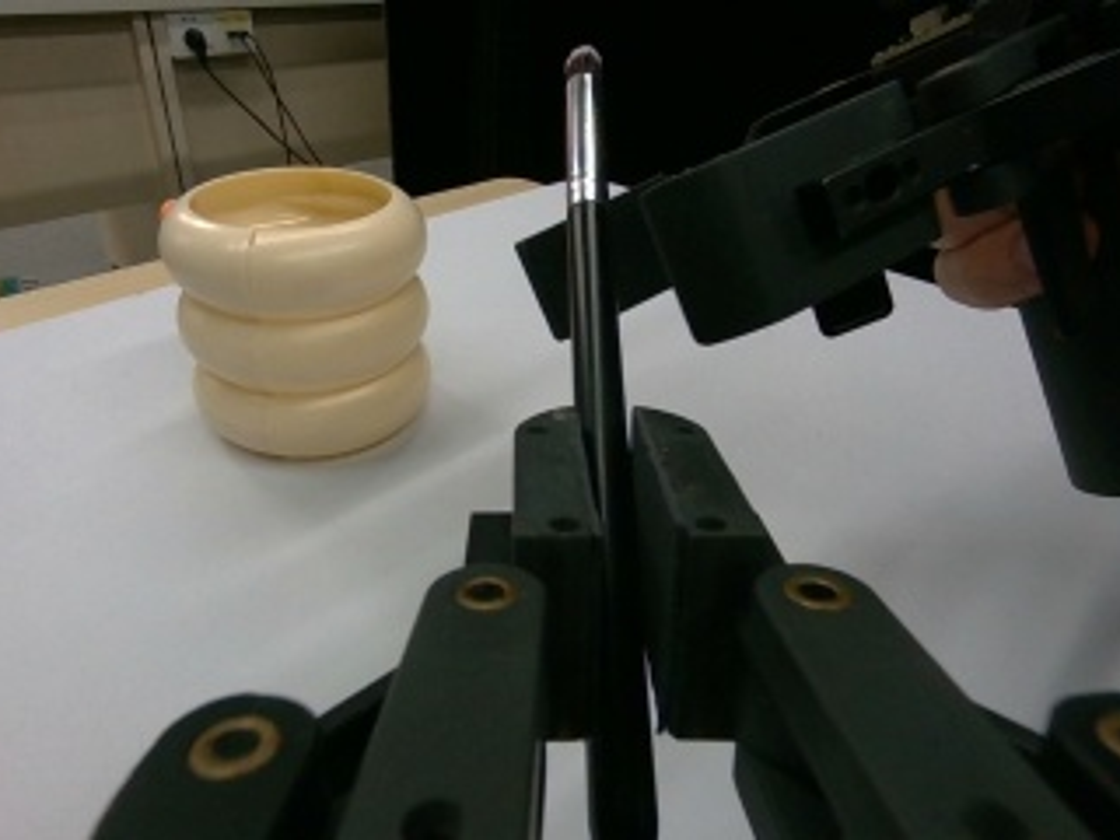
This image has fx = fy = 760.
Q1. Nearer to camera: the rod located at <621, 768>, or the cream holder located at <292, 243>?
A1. The rod.

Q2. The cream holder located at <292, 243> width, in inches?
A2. 3.7 in.

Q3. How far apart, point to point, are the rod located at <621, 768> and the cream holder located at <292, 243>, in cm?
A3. 22.9 cm.

